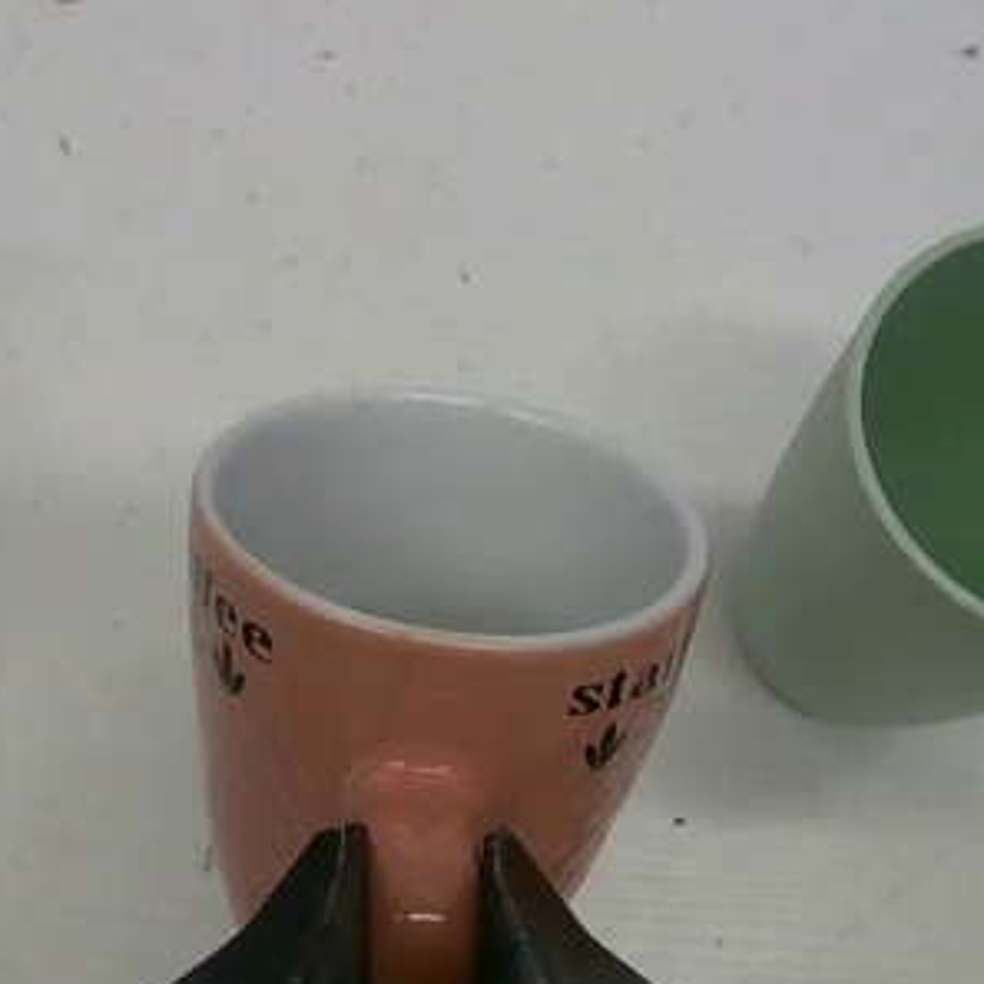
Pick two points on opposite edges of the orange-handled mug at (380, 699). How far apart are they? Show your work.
Physical size ≈ 6.0 cm
Endpoints: (190, 612), (617, 809)
Apparent size = sqrt((617 - 190)^2 + (809 - 612)^2) = 470 px
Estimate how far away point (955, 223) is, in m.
0.344
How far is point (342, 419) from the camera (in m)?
0.186
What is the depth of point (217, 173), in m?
0.333
